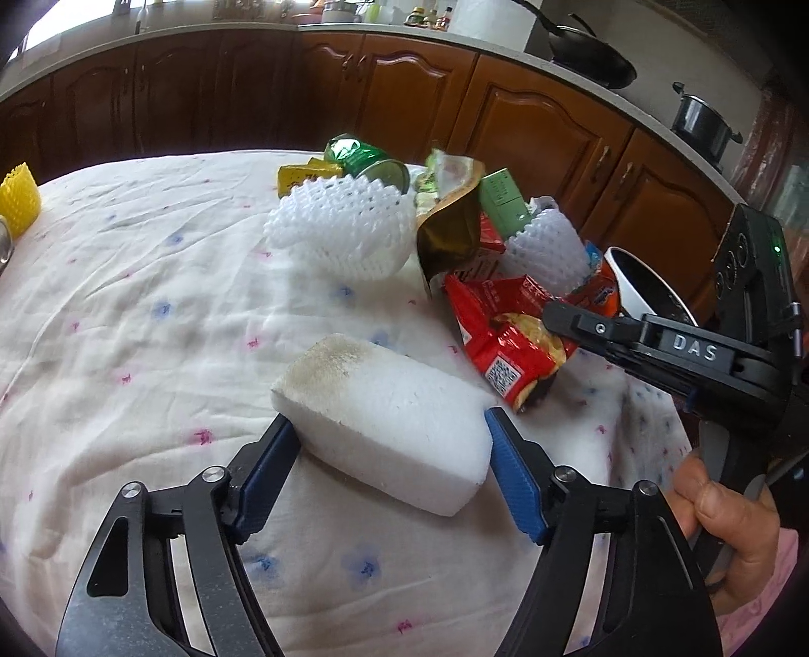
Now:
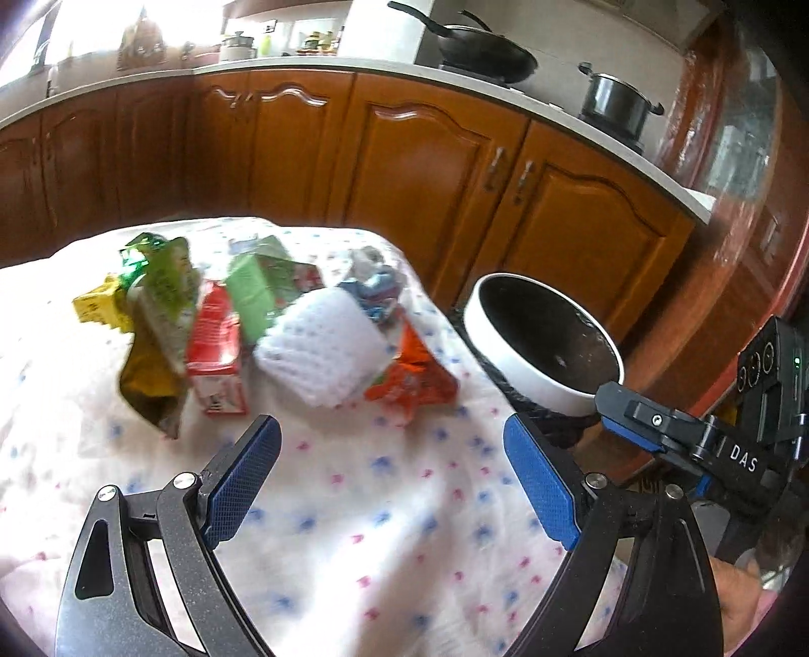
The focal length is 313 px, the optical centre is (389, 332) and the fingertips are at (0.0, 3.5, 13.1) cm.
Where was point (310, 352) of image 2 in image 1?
[548, 255]
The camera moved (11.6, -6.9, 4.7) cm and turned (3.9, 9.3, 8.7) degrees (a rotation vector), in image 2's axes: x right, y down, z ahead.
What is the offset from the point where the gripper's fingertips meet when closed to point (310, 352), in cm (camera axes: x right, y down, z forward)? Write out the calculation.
Same point in image 1: (548, 255)
Lens distortion: too large to triangulate
Estimated depth: about 16.0 cm
Right of the camera = (x - centre x) * depth / focal length = (310 - 389) * 16.0 / 313 = -4.0 cm
Down from the camera = (y - centre y) * depth / focal length = (352 - 332) * 16.0 / 313 = 1.0 cm
Offset = (right, down, depth) - fingertips = (-4.0, 1.0, 16.0) - (0.0, 3.5, 13.1) = (-4.0, -2.5, 2.9) cm
Is that point where the fingertips would close? no
